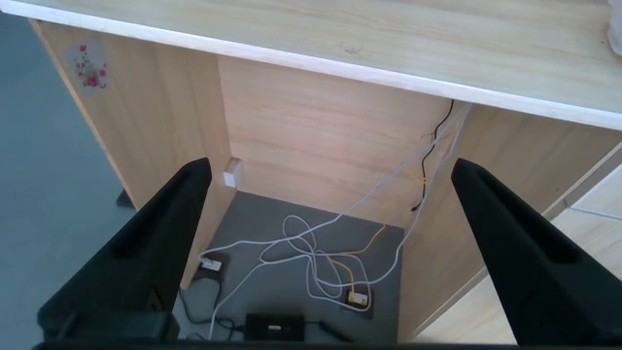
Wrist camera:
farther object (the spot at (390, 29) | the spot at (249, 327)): spot at (249, 327)
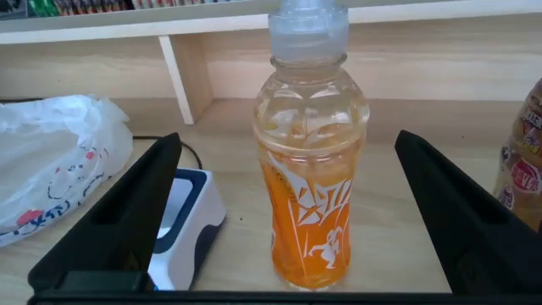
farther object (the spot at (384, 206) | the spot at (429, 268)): spot at (384, 206)
